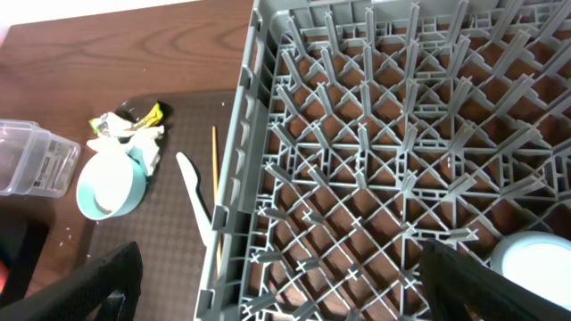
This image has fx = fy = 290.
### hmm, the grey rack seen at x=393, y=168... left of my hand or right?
The grey rack is positioned to the gripper's right.

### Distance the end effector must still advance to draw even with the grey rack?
The axial distance from the jaws to the grey rack is 0.269 m.

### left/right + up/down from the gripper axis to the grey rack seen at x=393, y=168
To center the grey rack seen at x=393, y=168 on the tool axis, the gripper moves 0.144 m right and 0.097 m down.

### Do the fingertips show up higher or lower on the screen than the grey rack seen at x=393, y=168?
The fingertips are lower in the picture.

